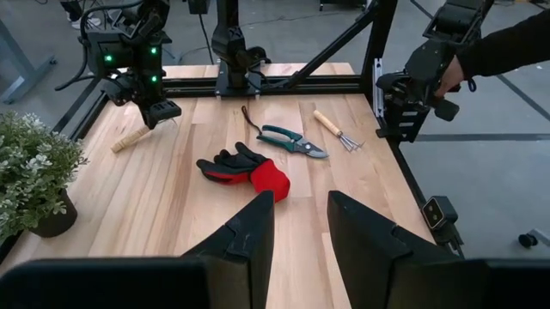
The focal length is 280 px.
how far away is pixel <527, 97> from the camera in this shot Roughly 2365 mm from the viewpoint.
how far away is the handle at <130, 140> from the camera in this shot Roughly 634 mm from the viewpoint.
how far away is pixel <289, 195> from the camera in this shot Roughly 548 mm from the viewpoint.
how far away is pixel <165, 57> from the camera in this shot Roughly 2700 mm from the viewpoint.
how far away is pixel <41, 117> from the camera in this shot Roughly 2110 mm from the viewpoint.
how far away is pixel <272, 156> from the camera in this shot Roughly 622 mm from the viewpoint.
